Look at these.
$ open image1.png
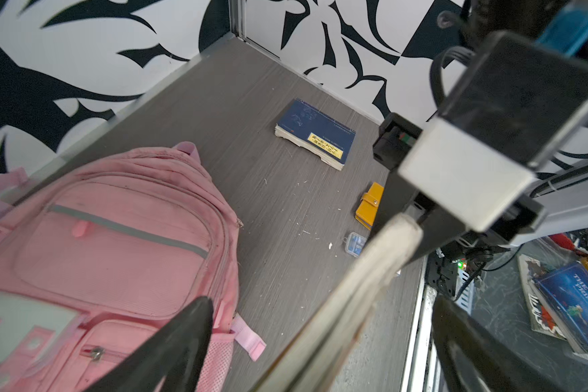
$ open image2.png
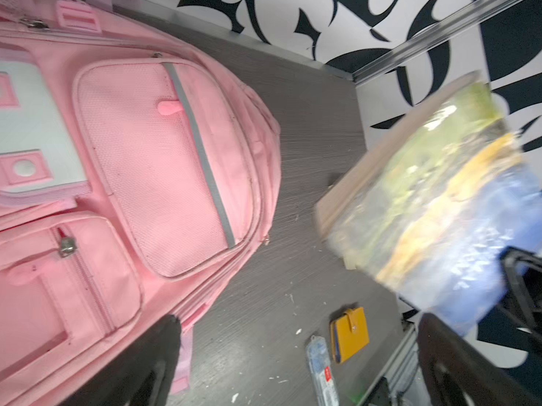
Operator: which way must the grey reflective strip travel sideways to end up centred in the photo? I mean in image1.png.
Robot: Right
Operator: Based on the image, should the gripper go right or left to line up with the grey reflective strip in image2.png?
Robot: Left
